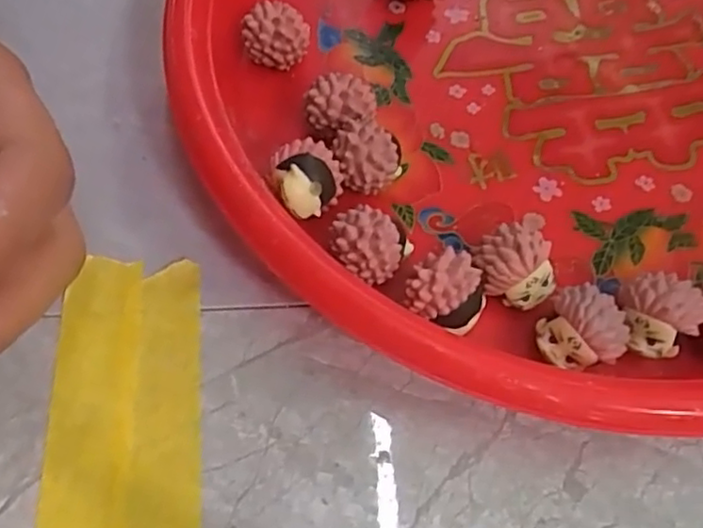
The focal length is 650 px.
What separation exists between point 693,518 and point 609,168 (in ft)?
0.32

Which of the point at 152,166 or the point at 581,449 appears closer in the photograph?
the point at 581,449

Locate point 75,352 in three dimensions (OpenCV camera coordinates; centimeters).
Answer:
(-6.9, 2.2, 16.2)

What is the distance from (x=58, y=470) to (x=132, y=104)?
10.6 centimetres

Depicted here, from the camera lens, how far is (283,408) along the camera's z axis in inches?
6.20

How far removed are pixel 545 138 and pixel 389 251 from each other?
71mm

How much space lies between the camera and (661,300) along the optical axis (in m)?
0.15

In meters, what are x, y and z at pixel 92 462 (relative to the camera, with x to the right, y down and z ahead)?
(-0.060, 0.046, 0.150)

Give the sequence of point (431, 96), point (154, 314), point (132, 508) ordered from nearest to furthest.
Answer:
1. point (132, 508)
2. point (154, 314)
3. point (431, 96)

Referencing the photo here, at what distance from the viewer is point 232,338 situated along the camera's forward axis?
0.17 m

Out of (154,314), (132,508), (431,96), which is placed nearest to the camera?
(132,508)

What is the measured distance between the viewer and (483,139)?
19.4 cm

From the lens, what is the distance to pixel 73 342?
163 mm

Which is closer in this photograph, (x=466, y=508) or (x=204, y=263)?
(x=466, y=508)

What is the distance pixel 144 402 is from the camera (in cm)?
15.7

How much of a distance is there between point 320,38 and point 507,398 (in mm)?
132

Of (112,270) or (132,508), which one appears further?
(112,270)

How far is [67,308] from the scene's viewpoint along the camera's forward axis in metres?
0.17

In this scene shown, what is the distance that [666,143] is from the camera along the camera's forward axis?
0.651ft

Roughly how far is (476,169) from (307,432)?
9.0 centimetres

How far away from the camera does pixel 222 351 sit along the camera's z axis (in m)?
0.16

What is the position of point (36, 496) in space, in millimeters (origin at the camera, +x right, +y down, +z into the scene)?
(-71, 53, 147)
